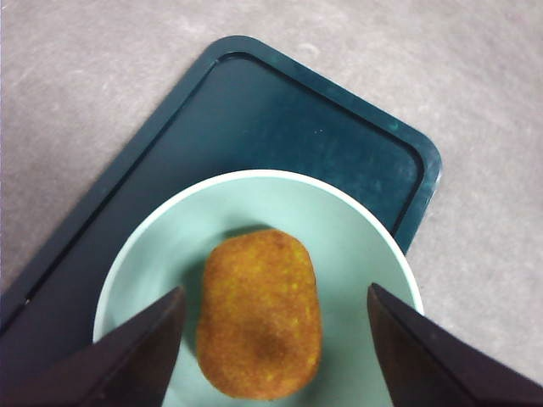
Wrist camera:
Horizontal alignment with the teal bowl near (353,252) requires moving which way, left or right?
right
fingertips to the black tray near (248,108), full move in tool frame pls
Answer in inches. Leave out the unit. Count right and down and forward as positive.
-0.8, -1.7, 5.4
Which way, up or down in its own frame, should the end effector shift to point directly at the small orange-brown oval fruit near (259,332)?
down
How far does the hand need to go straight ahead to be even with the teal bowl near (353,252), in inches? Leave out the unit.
2.0
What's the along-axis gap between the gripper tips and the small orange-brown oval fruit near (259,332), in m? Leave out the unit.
0.021
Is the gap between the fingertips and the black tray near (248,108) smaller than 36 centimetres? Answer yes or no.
Yes.
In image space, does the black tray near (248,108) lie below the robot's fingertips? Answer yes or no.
No.
